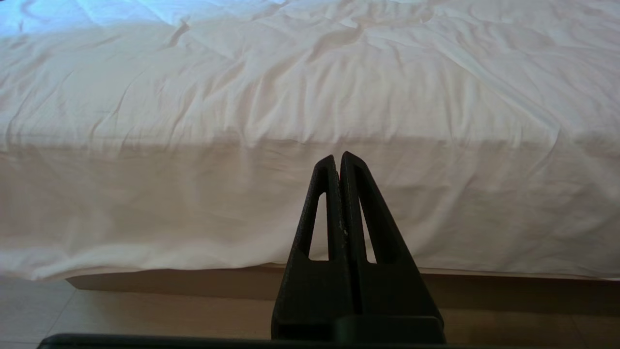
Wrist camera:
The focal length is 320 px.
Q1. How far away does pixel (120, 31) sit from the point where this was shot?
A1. Approximately 53.6 centimetres.

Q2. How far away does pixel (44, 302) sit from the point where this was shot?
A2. Approximately 78.5 centimetres.

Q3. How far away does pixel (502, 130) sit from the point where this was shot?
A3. Approximately 34.6 centimetres.

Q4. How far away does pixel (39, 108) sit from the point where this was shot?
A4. Approximately 39.3 centimetres.

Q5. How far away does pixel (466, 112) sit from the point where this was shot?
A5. Approximately 35.8 centimetres.

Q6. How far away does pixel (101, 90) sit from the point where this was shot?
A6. Approximately 40.0 centimetres.

